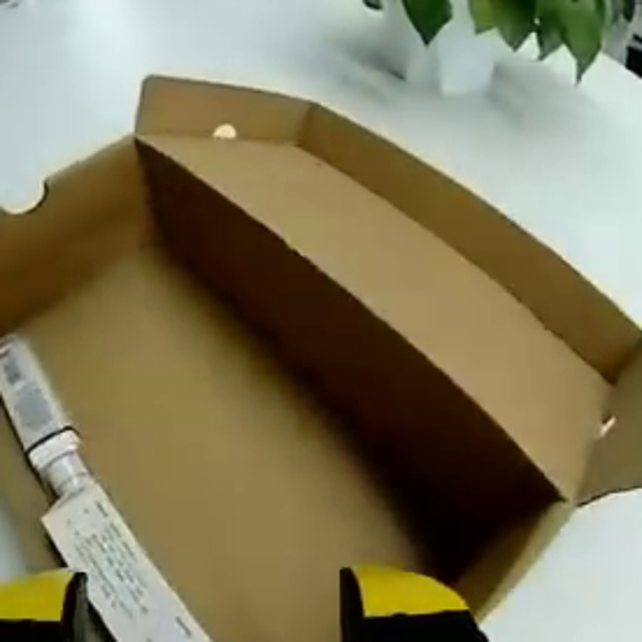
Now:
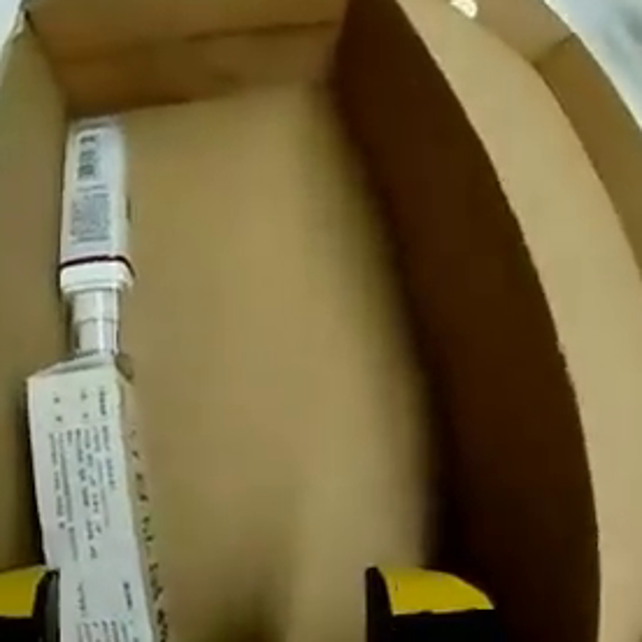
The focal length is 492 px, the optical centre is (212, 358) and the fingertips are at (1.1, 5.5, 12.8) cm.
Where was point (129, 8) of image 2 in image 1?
out of view
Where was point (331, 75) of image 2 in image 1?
[154, 234]
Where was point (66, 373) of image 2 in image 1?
[67, 502]
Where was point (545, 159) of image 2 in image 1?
[335, 212]
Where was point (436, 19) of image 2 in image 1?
[208, 156]
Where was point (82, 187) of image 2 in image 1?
[16, 390]
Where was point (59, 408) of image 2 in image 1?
[73, 526]
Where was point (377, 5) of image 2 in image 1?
[164, 168]
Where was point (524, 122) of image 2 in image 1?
[306, 194]
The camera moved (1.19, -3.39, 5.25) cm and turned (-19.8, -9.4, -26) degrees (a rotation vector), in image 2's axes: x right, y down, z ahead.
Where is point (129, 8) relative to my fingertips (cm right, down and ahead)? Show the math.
Match in image 1: out of view, so can't triangulate
Depth: about 17.5 cm
Right of the camera: about -3.7 cm
Down from the camera: about -15.6 cm
From the fingertips = (right, down, depth) - fingertips = (-3.7, -15.6, 17.5) - (1.1, 5.5, 12.8) = (-4.8, -21.1, 4.7) cm
Between the fingers? no
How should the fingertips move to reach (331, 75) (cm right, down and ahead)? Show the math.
Match in image 1: (154, 234)
Lens distortion: too large to triangulate
Depth: about 22.5 cm
Right of the camera: about 6.4 cm
Down from the camera: about -15.1 cm
From the fingertips = (right, down, depth) - fingertips = (6.4, -15.1, 22.5) - (1.1, 5.5, 12.8) = (5.3, -20.6, 9.7) cm
Between the fingers? no
